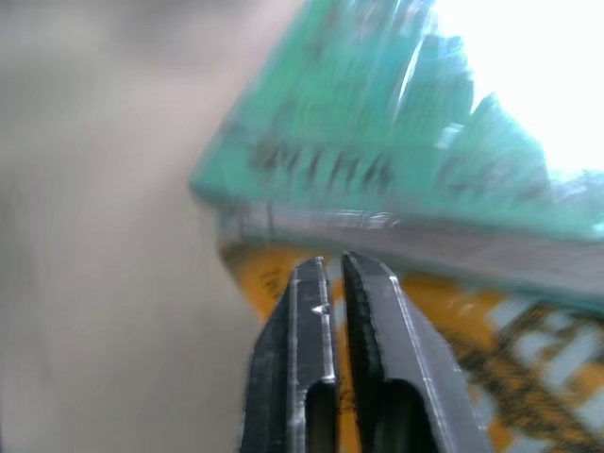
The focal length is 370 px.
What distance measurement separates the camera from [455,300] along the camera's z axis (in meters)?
0.107

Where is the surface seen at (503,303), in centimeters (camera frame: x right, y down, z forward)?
(5.9, 2.2, 10.5)

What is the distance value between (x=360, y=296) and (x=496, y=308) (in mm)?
54

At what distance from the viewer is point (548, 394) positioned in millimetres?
96

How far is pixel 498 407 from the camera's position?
9.7 centimetres

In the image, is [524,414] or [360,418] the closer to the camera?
[360,418]

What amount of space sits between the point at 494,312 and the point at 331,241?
5.1cm

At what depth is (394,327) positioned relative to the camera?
67 millimetres

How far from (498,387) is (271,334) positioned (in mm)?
70

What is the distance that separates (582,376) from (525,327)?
1.7 cm

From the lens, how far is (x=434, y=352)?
0.211ft

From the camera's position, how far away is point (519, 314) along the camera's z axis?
4.08 inches

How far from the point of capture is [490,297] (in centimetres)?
10.6

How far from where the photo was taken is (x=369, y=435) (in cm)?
6.8

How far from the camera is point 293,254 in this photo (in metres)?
0.118

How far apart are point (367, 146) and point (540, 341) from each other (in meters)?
0.078

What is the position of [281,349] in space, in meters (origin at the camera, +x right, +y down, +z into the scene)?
(-0.003, 0.021, 0.064)

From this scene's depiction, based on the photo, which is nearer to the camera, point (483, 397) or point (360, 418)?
point (360, 418)

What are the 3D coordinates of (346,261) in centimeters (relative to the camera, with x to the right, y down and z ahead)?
(1.2, 0.9, 9.1)
